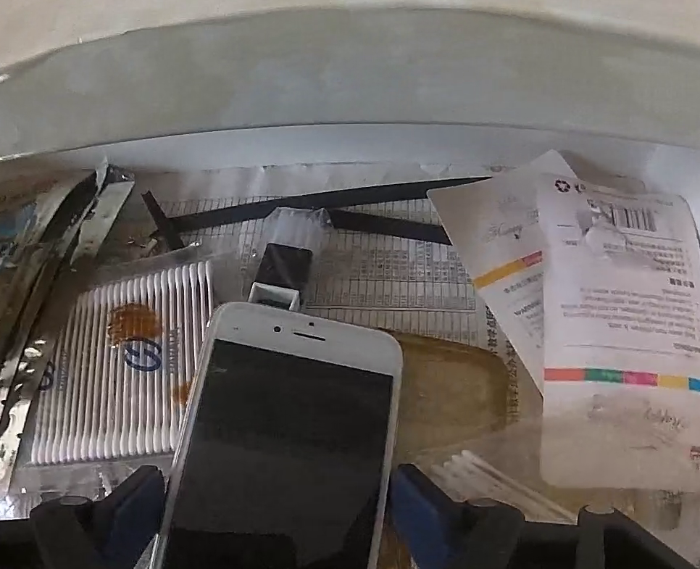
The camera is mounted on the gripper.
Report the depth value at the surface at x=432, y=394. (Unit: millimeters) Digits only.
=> 173
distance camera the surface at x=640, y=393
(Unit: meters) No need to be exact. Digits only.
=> 0.15
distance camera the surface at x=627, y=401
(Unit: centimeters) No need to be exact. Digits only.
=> 15
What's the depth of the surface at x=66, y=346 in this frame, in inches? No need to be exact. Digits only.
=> 7
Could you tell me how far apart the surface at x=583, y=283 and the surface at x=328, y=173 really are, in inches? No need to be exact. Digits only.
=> 4
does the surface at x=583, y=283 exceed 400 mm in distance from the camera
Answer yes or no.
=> no
